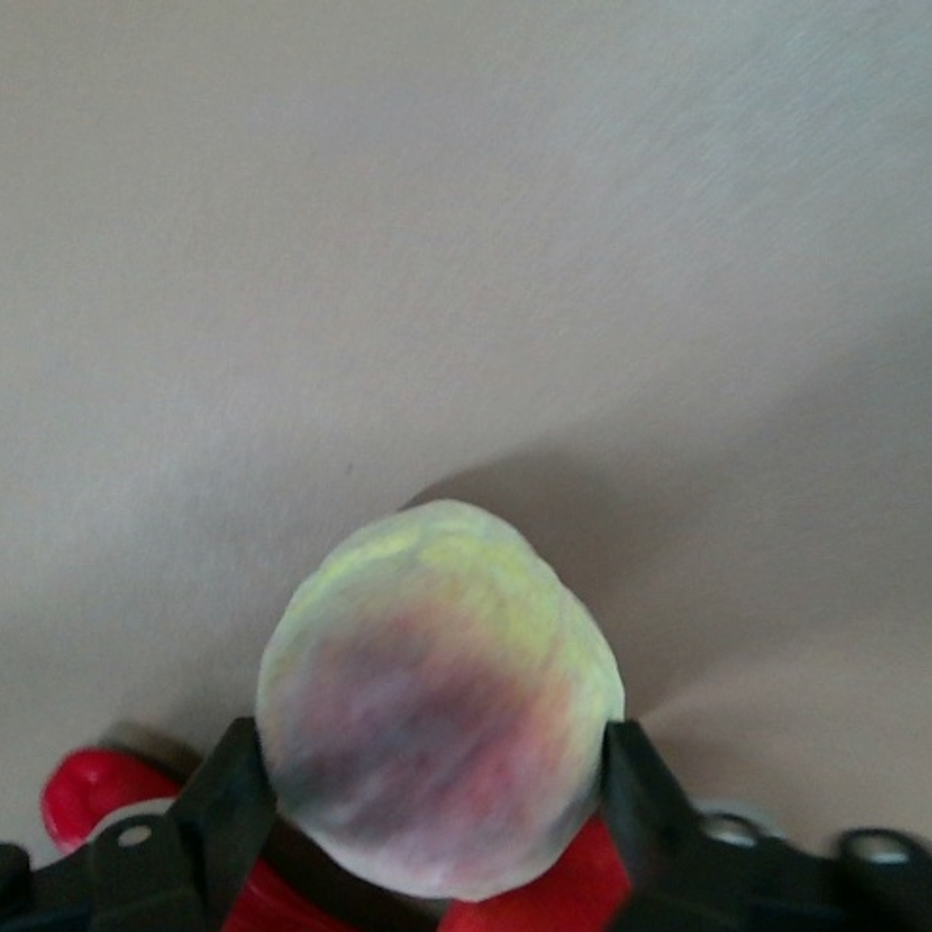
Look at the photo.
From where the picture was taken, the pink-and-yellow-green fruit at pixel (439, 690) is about 5 inches away.
